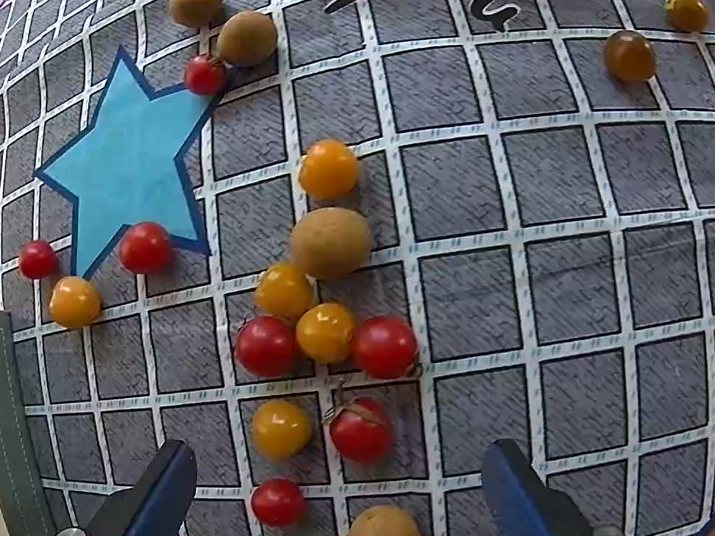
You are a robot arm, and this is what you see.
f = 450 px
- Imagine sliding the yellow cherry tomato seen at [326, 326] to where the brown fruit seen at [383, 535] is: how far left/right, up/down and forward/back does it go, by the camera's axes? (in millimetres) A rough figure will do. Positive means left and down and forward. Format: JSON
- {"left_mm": -20, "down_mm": 72, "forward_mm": -8}
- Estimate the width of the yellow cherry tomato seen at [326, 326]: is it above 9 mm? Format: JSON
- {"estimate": true}
